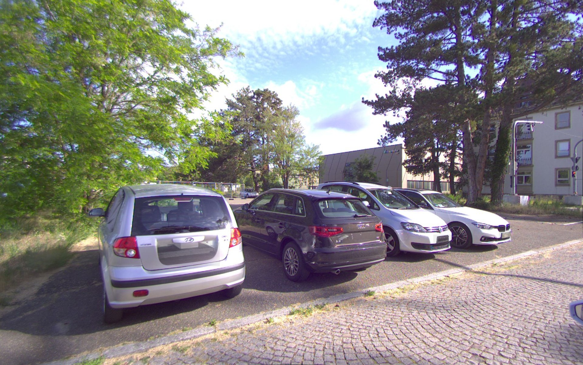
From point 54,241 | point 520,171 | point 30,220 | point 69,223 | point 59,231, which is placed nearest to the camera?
point 54,241

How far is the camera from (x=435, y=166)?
4399cm

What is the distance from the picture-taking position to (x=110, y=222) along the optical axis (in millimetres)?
3479

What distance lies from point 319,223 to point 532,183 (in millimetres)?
48174

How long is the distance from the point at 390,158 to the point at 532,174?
24.3 m

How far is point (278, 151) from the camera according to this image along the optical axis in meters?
47.6

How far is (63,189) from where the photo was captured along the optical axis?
5.53m

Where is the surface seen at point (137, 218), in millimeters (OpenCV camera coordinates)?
(-1875, 390, 3577)

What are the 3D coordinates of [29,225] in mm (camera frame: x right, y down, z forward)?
(-6093, 901, 6887)

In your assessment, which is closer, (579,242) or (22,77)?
(22,77)

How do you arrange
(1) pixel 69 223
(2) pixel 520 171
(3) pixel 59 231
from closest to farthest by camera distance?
(3) pixel 59 231, (1) pixel 69 223, (2) pixel 520 171

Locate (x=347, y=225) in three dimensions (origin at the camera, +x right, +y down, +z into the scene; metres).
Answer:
(0.86, 0.62, 4.76)

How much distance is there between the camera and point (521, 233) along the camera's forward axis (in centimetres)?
984

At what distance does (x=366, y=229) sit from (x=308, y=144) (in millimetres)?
41953

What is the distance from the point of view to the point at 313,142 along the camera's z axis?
46642mm

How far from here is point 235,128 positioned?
174ft

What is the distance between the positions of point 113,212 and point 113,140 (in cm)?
364

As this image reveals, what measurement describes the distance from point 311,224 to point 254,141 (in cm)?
4614

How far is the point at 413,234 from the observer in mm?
6335

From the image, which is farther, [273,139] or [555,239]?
[273,139]

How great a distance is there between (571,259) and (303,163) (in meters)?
39.8

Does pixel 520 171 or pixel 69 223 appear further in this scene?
pixel 520 171

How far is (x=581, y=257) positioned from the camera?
682 centimetres
